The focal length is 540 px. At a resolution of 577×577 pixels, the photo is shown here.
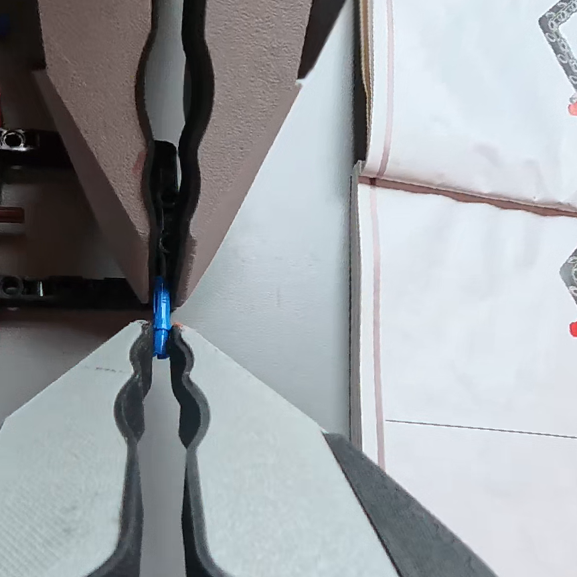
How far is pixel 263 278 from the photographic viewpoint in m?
0.19

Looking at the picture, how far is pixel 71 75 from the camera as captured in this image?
0.12 m

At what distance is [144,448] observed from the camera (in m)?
0.15

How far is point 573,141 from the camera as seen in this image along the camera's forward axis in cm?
24.2

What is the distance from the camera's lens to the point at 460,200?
0.724ft

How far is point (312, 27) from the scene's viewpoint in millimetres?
137

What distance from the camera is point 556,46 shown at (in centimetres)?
26.3

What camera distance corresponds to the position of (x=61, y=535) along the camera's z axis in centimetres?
6.5
